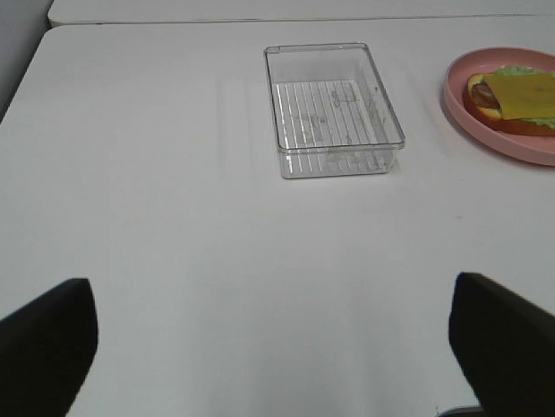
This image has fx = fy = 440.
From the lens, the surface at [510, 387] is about 98 mm away.
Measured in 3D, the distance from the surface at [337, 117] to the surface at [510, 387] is 471 mm.
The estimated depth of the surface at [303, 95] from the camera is 571 mm.
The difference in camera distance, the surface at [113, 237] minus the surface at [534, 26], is -252 mm.
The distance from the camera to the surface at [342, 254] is 421 mm.
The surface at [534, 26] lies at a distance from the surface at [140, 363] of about 722 mm.
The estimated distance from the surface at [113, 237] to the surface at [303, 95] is 296 mm.
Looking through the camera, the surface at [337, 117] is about 544 mm away.
